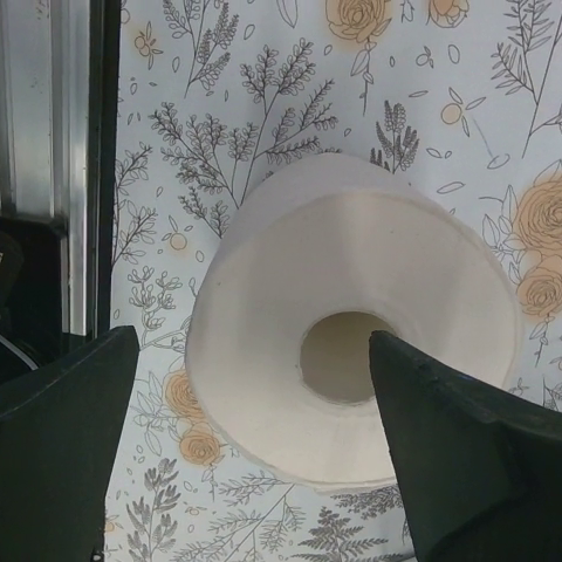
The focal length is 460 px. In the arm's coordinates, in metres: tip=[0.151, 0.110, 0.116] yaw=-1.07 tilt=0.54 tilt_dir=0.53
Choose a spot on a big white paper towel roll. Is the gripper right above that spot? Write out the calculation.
Big white paper towel roll: at (333, 254)
Going straight down, the gripper lands at: (251, 340)
Offset right in the image ≈ 0.024 m
Offset up in the image ≈ 0.030 m
Image right, in the arm's axes = (cos(yaw), sin(yaw)) = (cos(-1.07), sin(-1.07)) = (0.480, -0.877)
Image up, in the arm's axes = (-sin(yaw), cos(yaw)) = (0.877, 0.480)
Move = offset right · image right + offset up · image up = 0.024 · (0.480, -0.877) + 0.030 · (0.877, 0.480) = (0.038, -0.007) m
New position = tip + move = (0.151, 0.110) + (0.038, -0.007) = (0.189, 0.103) m
Length of the move = √(0.038² + (-0.007)²) = 0.039 m
Lined up (within 0.02 m)? 0.039 ≥ 0.02, so no
